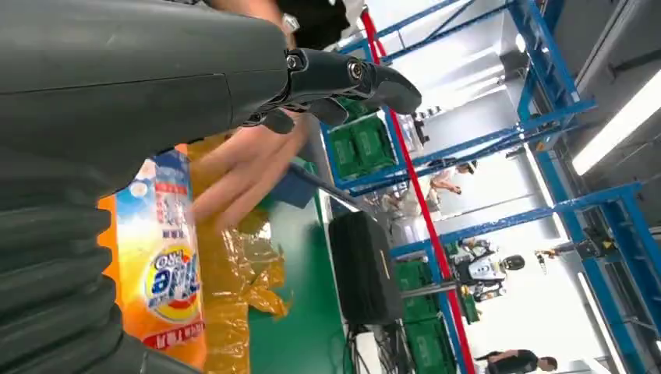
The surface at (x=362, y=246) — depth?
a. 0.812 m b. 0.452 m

a.

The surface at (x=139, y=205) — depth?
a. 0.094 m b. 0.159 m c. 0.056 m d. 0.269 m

d.

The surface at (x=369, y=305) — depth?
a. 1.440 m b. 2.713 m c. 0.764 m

c.

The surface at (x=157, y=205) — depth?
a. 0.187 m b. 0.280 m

b.

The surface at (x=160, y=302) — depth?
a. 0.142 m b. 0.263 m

b.

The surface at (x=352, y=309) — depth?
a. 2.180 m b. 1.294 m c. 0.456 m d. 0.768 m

d.

